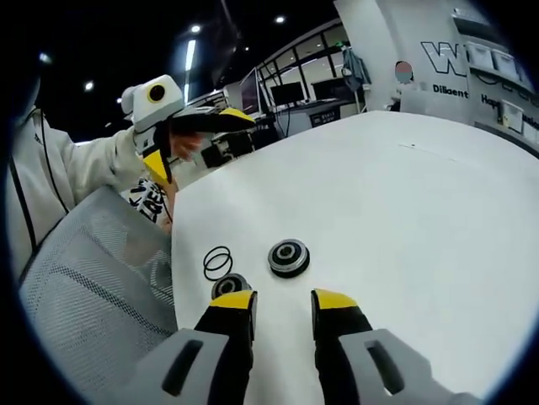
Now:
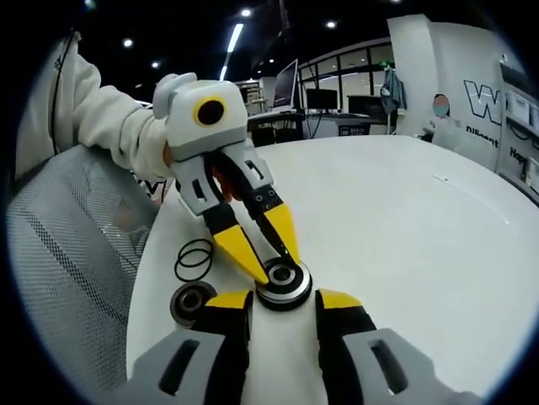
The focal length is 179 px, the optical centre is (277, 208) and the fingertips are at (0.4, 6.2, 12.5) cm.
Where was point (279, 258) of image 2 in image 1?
[280, 243]
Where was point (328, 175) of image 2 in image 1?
[306, 169]
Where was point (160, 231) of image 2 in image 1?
[181, 248]
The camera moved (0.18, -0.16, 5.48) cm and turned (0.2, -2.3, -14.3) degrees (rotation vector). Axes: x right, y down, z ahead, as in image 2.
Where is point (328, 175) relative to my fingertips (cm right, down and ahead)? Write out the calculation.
Same point in image 1: (306, 169)
Lens distortion: small
With the camera's turn undone = (306, 169) rotated by (-0.2, 2.3, 14.3) degrees = (322, 179)
Parallax in x = 322 - 328 = -6 px, too small to triangulate
Estimated depth ≈ 32.5 cm
Right of the camera ≈ 9.6 cm
Down from the camera ≈ -6.1 cm
Offset = (right, down, depth) - fingertips = (9.6, -6.1, 32.5) - (0.4, 6.2, 12.5) = (9.2, -12.3, 20.0) cm
Between the fingers? no
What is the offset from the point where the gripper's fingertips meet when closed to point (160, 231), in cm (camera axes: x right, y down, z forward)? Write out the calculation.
Same point in image 1: (181, 248)
Lens distortion: too large to triangulate
Estimated depth ≈ 22.1 cm
Right of the camera ≈ -17.1 cm
Down from the camera ≈ 3.5 cm
Offset = (right, down, depth) - fingertips = (-17.1, 3.5, 22.1) - (0.4, 6.2, 12.5) = (-17.5, -2.7, 9.6) cm
Between the fingers? no
